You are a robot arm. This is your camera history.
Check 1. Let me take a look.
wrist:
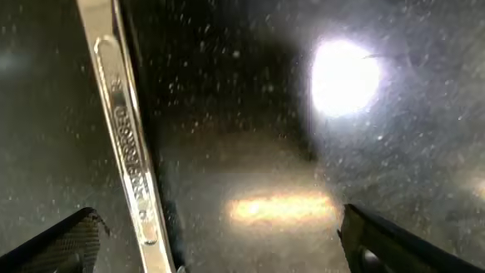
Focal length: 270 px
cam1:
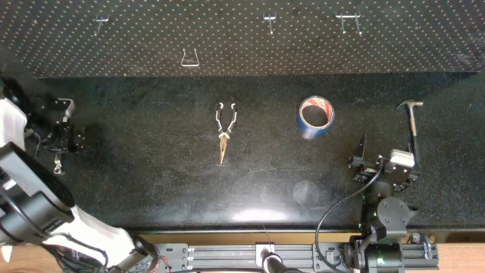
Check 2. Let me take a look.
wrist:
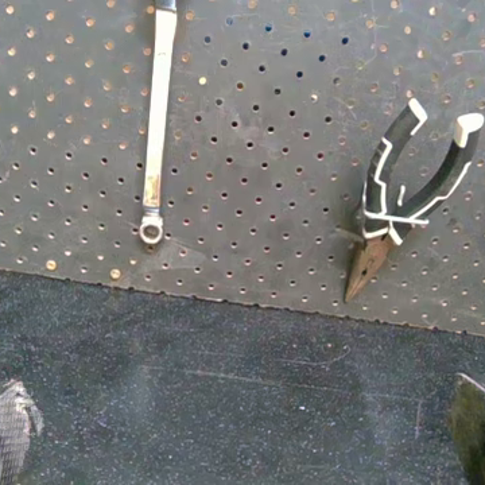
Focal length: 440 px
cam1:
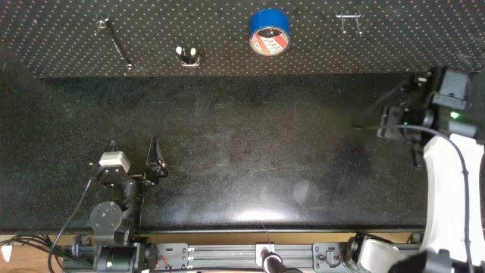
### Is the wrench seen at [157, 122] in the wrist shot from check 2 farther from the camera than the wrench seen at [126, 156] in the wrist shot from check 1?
Yes.

